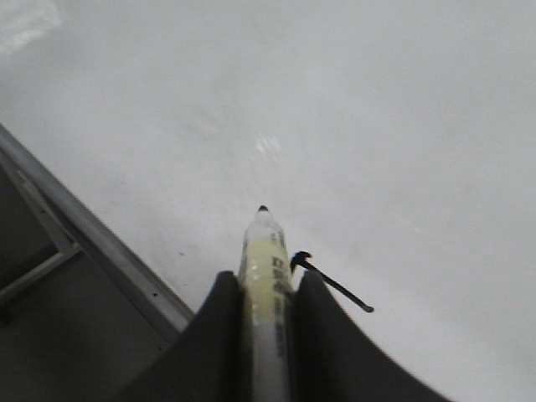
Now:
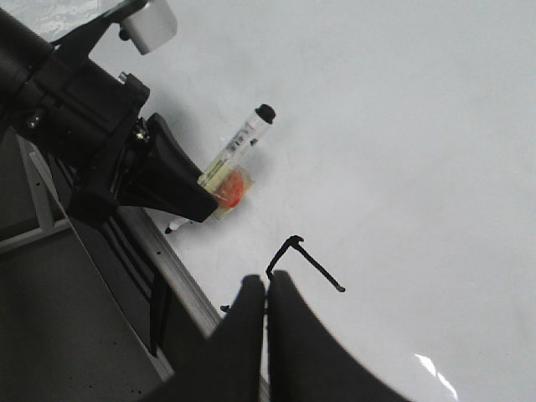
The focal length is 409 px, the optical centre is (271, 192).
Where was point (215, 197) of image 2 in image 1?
moved
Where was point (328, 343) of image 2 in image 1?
on the gripper
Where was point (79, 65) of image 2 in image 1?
moved
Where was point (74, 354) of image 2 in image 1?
[123, 367]
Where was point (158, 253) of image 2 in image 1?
[154, 294]
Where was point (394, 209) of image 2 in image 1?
[412, 202]
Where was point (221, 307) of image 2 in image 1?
hidden
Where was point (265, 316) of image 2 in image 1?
on the gripper
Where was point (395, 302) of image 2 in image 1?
[434, 315]
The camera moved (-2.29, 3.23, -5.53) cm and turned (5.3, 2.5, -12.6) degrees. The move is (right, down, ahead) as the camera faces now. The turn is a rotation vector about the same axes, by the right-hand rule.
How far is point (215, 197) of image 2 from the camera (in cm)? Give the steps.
Same point in image 1: it moved, so can't triangulate
Depth ≈ 30.4 cm
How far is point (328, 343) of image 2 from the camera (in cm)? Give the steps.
Same point in image 1: it moves with the camera, so can't triangulate
Depth ≈ 7.7 cm
